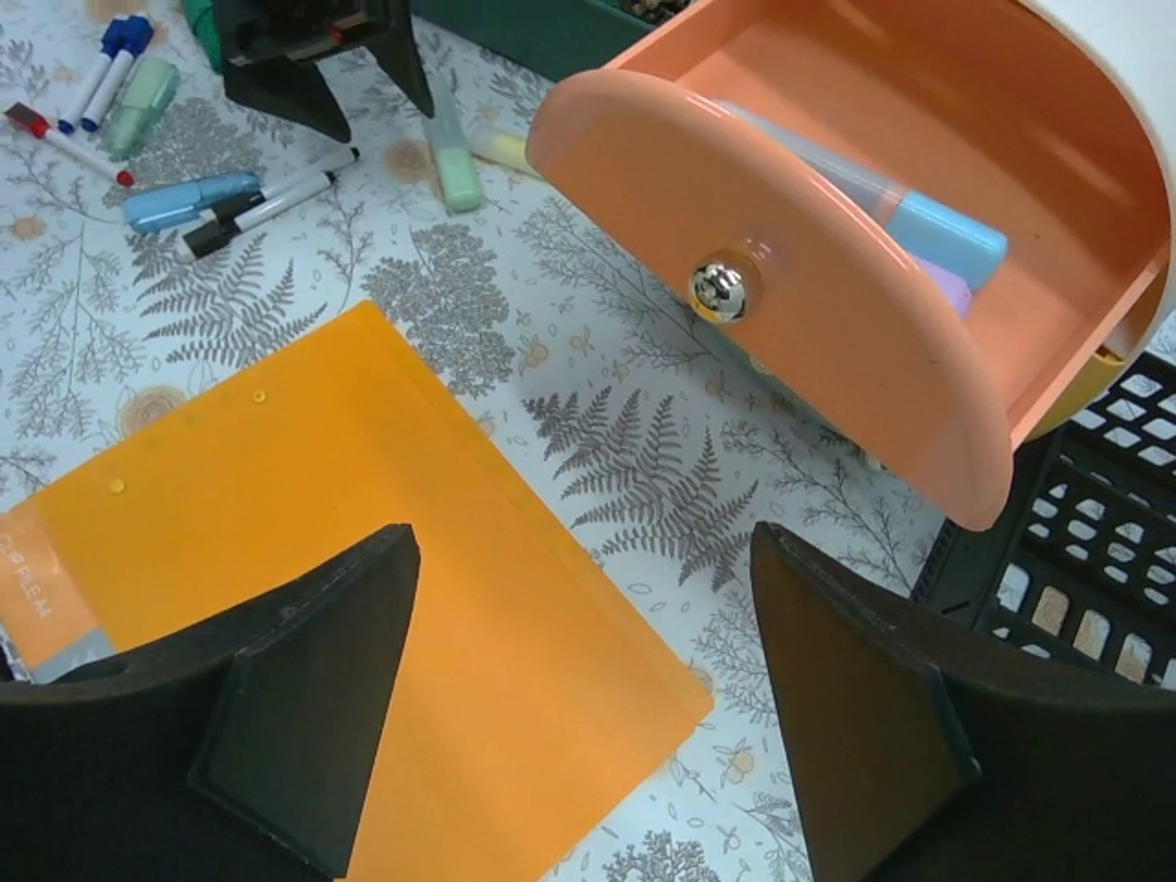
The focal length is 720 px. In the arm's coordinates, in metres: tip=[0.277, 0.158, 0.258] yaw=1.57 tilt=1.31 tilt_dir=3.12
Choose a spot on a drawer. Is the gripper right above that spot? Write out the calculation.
Drawer: pixel (969, 101)
Where the gripper would land: (563, 687)
Error right in the image ≈ 0.157 m
Error up in the image ≈ 0.202 m
Image right, in the arm's axes = (cos(yaw), sin(yaw)) = (cos(1.57), sin(1.57)) = (0.001, 1.000)
Image up, in the arm's axes = (-sin(yaw), cos(yaw)) = (-1.000, 0.001)
Move = error right × image right + error up × image up = 0.157 × (0.001, 1.000) + 0.202 × (-1.000, 0.001) = (-0.202, 0.157) m
New position = tip + move = (0.277, 0.158) + (-0.202, 0.157) = (0.075, 0.315) m
Length of the move = √((-0.202)² + 0.157²) = 0.256 m
Lined up (within 0.02 m)? 0.256 ≥ 0.02, so no
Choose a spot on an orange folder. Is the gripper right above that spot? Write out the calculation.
Orange folder: pixel (541, 699)
Where the gripper would land: (563, 687)
Error right in the image ≈ -0.011 m
Error up in the image ≈ -0.006 m
Image right, in the arm's axes = (cos(yaw), sin(yaw)) = (cos(1.57), sin(1.57)) = (0.001, 1.000)
Image up, in the arm's axes = (-sin(yaw), cos(yaw)) = (-1.000, 0.001)
Move = error right × image right + error up × image up = -0.011 × (0.001, 1.000) + (-0.006) × (-1.000, 0.001) = (0.006, -0.011) m
New position = tip + move = (0.277, 0.158) + (0.006, -0.011) = (0.283, 0.147) m
Length of the move = √(0.006² + (-0.011)²) = 0.013 m
Lined up (within 0.02 m)? 0.013 < 0.02, so yes
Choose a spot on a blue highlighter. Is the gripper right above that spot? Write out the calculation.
Blue highlighter: pixel (932, 230)
Where the gripper would land: (563, 687)
Error right in the image ≈ 0.122 m
Error up in the image ≈ 0.126 m
Image right, in the arm's axes = (cos(yaw), sin(yaw)) = (cos(1.57), sin(1.57)) = (0.001, 1.000)
Image up, in the arm's axes = (-sin(yaw), cos(yaw)) = (-1.000, 0.001)
Move = error right × image right + error up × image up = 0.122 × (0.001, 1.000) + 0.126 × (-1.000, 0.001) = (-0.126, 0.122) m
New position = tip + move = (0.277, 0.158) + (-0.126, 0.122) = (0.151, 0.280) m
Length of the move = √((-0.126)² + 0.122²) = 0.175 m
Lined up (within 0.02 m)? 0.175 ≥ 0.02, so no
